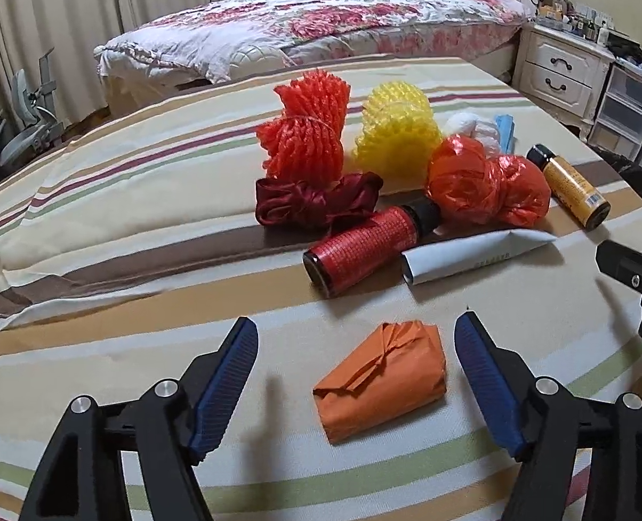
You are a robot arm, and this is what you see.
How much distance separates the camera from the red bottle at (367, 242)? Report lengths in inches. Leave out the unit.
5.6

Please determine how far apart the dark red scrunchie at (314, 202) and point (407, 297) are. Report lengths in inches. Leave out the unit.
2.6

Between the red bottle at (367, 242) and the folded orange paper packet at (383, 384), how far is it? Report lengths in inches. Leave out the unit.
2.5

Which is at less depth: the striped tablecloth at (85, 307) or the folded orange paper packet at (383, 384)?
folded orange paper packet

